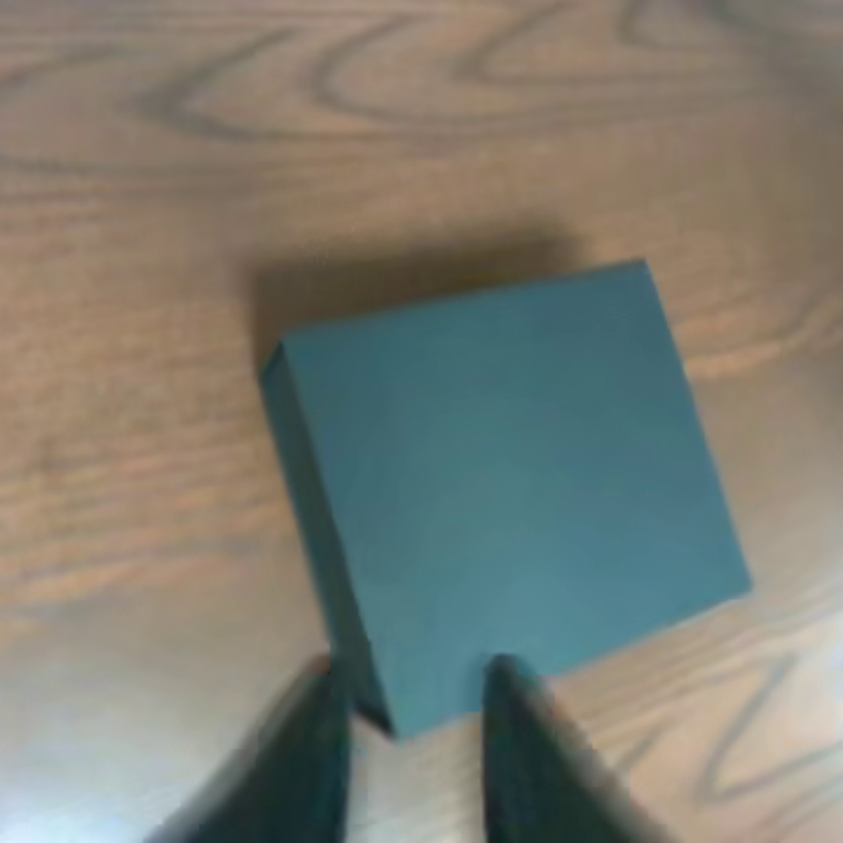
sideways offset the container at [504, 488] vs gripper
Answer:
Something like 1.7 in right.
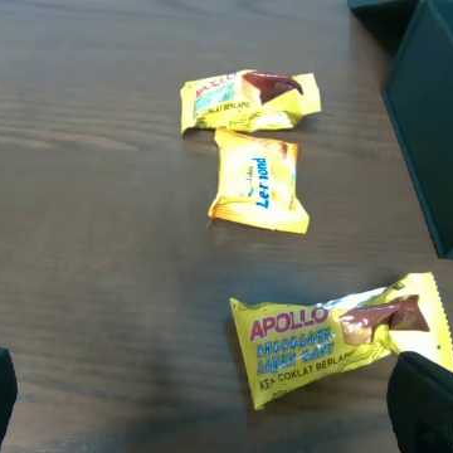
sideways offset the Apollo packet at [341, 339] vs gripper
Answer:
Something like 2.6 in right.
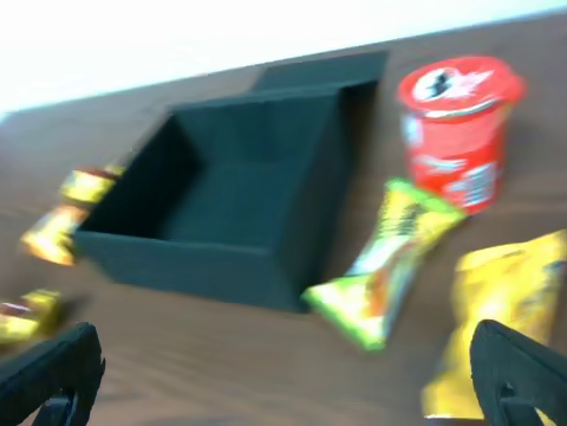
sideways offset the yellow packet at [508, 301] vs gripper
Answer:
Something like 5.4 in right.
